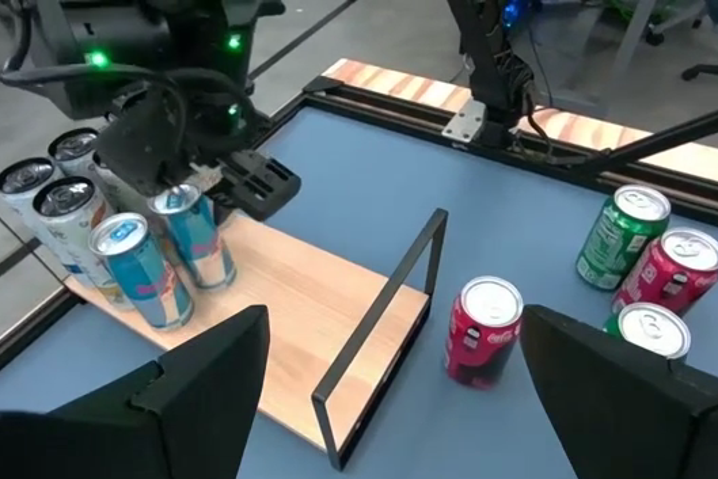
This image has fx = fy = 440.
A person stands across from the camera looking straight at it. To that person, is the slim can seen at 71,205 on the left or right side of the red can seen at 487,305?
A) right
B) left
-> A)
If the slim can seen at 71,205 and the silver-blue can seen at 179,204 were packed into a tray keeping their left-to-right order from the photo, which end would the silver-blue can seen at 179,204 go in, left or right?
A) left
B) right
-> B)
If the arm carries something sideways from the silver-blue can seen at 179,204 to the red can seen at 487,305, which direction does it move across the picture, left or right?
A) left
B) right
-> B)
